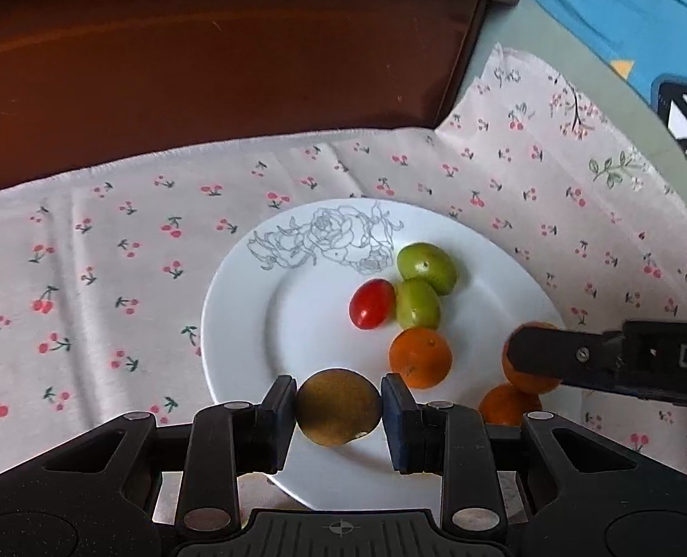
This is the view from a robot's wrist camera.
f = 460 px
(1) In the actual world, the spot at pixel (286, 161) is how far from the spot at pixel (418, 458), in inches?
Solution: About 10.3 in apart.
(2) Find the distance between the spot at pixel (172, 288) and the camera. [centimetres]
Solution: Somewhere near 23.3 cm.
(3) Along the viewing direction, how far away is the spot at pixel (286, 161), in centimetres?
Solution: Somewhere near 32.4 cm.
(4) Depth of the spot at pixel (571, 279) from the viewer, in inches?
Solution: Approximately 12.3 in.
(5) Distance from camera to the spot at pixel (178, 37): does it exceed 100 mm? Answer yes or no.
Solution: yes
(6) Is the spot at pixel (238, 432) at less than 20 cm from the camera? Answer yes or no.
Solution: yes
